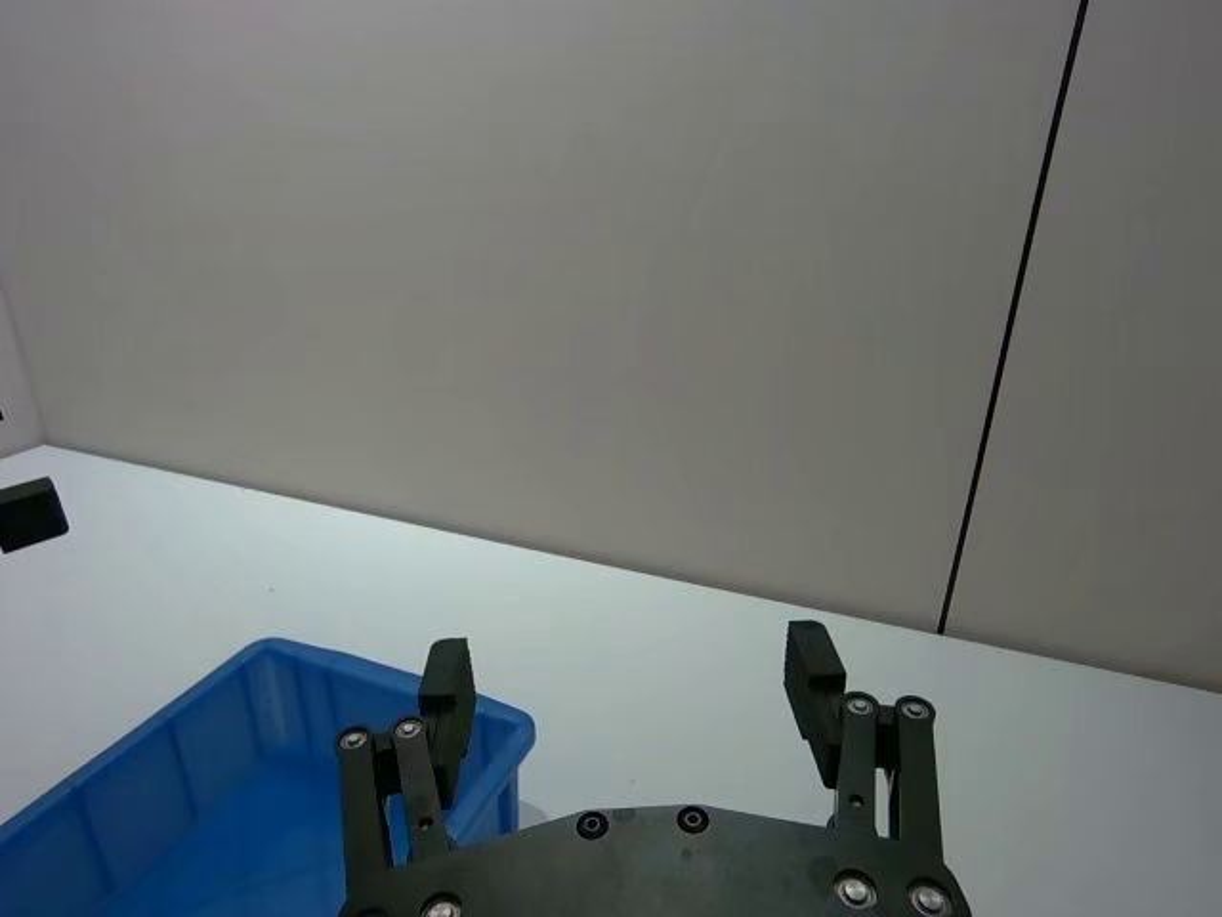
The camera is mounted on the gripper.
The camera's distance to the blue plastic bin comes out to 40 cm.
